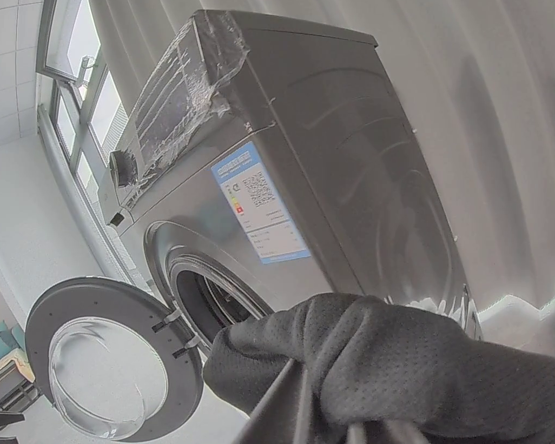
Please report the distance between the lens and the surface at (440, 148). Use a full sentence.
The depth at the surface at (440, 148) is 0.613 m.
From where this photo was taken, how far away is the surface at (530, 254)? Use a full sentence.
Along the camera's viewing axis, the surface at (530, 254) is 0.544 m out.
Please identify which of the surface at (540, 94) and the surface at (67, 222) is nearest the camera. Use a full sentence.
The surface at (540, 94) and the surface at (67, 222) differ in depth, and the closer of them is the surface at (540, 94).
